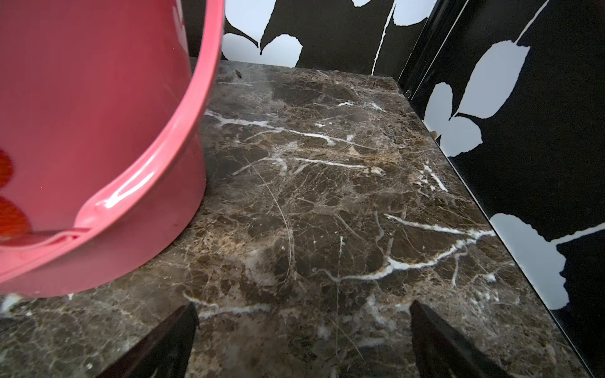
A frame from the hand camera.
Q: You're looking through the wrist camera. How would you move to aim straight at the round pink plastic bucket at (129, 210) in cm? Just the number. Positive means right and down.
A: (-6.5, -4.7)
